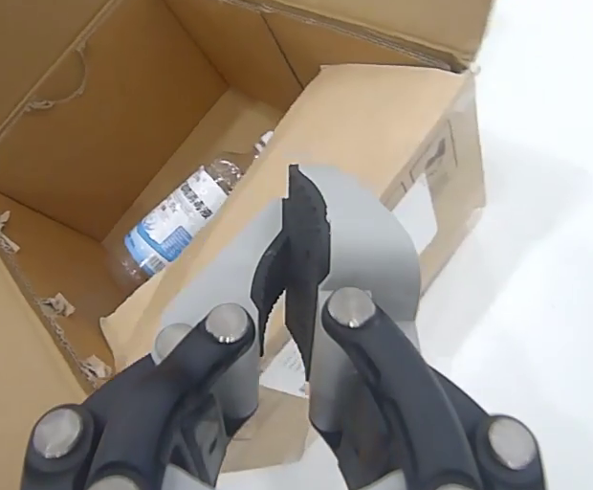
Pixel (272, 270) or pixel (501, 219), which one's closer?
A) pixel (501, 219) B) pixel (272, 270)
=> B
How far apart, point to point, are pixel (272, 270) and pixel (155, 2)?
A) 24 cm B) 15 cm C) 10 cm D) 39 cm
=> D
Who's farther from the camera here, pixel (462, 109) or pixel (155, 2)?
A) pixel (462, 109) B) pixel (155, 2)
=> B
